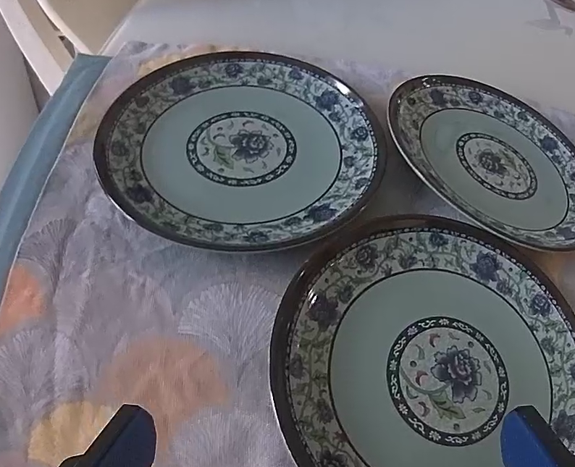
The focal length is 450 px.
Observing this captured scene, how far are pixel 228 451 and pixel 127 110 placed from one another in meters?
0.214

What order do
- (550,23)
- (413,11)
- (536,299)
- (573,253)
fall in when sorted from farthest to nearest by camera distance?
(550,23) > (413,11) > (573,253) > (536,299)

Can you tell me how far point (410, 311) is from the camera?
21.9 centimetres

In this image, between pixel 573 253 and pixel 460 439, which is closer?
pixel 460 439

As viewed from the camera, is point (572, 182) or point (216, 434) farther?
point (572, 182)

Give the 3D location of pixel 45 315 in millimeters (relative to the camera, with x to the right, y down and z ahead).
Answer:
(-120, 37, 194)

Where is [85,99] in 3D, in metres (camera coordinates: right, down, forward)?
(-0.145, -0.098, 0.286)

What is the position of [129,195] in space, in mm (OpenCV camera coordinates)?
(-86, -22, 232)

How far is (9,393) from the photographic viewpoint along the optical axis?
0.555 feet

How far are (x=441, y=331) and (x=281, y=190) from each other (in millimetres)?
119

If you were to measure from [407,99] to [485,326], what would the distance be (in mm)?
173

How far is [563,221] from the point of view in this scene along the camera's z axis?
10.51 inches

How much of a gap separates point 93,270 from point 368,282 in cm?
14.2

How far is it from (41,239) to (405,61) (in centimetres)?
32.7

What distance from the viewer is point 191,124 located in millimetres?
281

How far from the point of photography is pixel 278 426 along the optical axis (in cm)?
17.8

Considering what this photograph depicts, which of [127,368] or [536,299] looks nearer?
[127,368]

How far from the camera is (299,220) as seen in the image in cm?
24.1

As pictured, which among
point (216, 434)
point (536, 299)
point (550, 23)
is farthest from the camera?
point (550, 23)

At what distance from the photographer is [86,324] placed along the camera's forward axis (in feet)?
0.637

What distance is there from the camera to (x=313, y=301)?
8.18 inches

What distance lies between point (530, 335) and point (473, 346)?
40 millimetres

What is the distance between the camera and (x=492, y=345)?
212 millimetres
